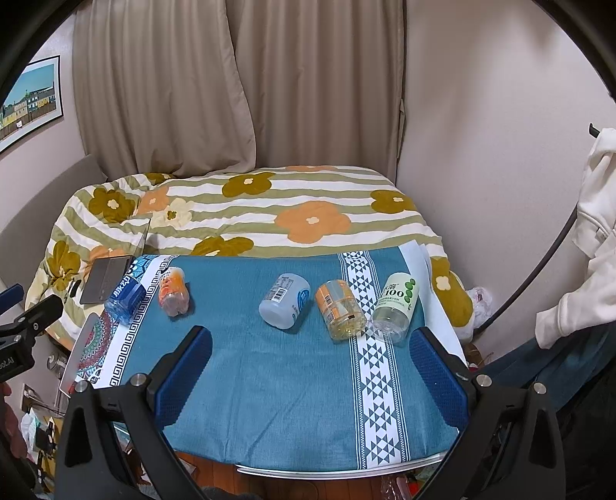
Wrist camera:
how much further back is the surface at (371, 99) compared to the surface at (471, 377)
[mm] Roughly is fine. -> 1096 millimetres
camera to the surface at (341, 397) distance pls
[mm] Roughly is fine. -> 290 millimetres
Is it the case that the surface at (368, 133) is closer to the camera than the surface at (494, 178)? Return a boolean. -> false
